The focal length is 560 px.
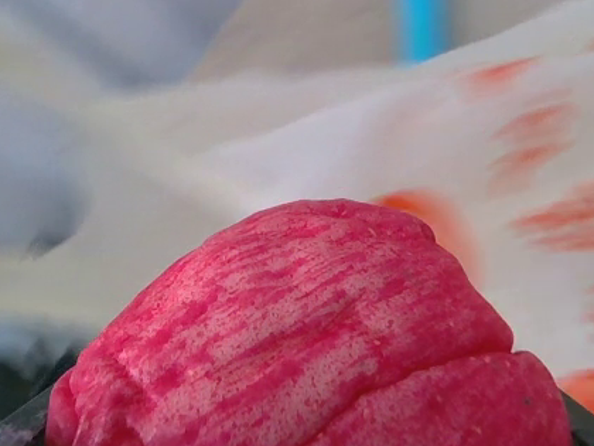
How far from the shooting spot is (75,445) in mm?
66

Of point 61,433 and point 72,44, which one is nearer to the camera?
point 61,433

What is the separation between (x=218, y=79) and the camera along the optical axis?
0.651 m

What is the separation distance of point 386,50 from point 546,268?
35.2cm

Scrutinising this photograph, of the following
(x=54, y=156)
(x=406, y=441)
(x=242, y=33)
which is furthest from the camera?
(x=54, y=156)

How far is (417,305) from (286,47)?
0.569m

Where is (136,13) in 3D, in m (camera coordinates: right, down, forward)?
(-0.203, -0.265, 0.693)

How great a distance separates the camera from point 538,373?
0.236ft

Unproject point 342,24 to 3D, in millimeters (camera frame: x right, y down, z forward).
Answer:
(47, -203, 561)

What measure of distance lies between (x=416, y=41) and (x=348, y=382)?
0.434 meters

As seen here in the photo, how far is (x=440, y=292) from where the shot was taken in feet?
0.231

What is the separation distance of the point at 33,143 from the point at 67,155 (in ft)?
0.148

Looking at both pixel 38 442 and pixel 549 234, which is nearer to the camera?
pixel 38 442

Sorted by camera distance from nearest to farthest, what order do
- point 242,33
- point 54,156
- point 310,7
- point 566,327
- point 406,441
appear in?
point 406,441 → point 566,327 → point 310,7 → point 242,33 → point 54,156

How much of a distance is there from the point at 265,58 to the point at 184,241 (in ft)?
0.724

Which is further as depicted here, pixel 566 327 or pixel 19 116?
pixel 19 116

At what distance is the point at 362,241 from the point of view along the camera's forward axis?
0.075 metres

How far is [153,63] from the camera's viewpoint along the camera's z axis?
2.416 feet

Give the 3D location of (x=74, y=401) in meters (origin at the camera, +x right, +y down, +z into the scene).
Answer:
(-0.028, 0.022, 0.070)

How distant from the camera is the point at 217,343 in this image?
66 millimetres

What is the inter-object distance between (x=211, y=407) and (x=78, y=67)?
2.323ft

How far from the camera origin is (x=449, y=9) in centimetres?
48.5

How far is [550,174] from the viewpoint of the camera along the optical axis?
0.213m
